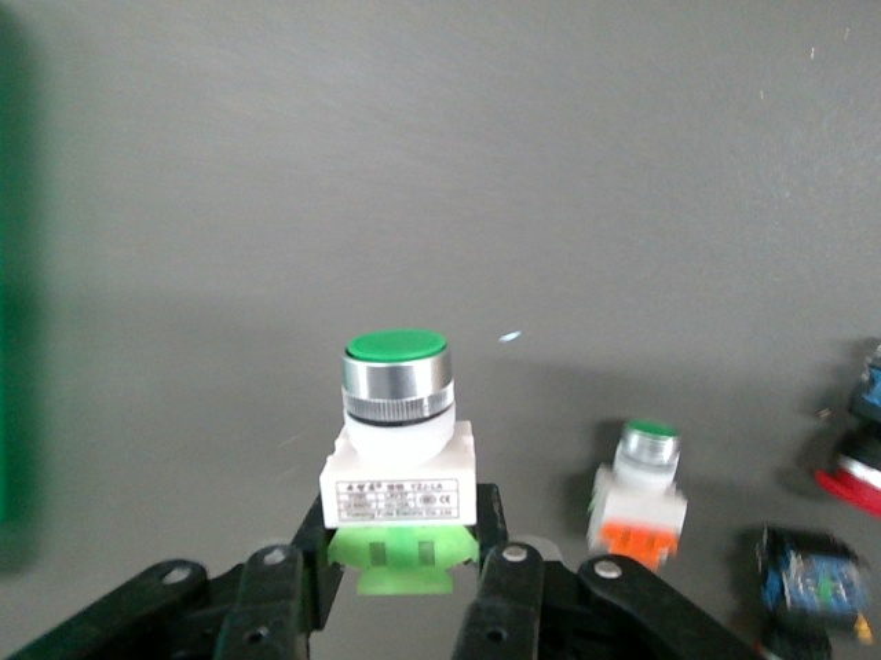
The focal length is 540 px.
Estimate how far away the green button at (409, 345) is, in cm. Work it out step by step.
Physical size ≈ 2.5 cm
Edges: (347, 345), (445, 345)
Size in the image = 445 − 347 = 98 px
Distance from the camera = focal length × physical size ÷ size in the image = 540 × 2.5 ÷ 98 = 13.8 cm
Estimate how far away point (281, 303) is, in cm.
27.6
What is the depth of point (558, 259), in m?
0.26
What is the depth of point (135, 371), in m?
0.29
